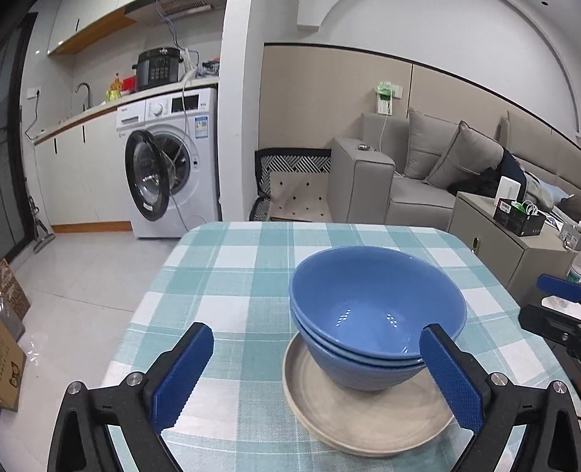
(1) Give the depth of the spot at (209, 387) relative to the camera. No need to be exact. Answer in a sentence.
Solution: The distance between the camera and the spot at (209, 387) comes out to 24 centimeters.
(2) In this picture, how far from the camera is the spot at (294, 127)? No need to be exact. Answer in a sentence.
Solution: From the viewpoint of this photo, the spot at (294, 127) is 165 centimeters away.
(3) What's the camera's distance to the spot at (459, 81)? No need to be exact. Answer in a sentence.
Solution: Along the camera's viewing axis, the spot at (459, 81) is 134 centimeters out.
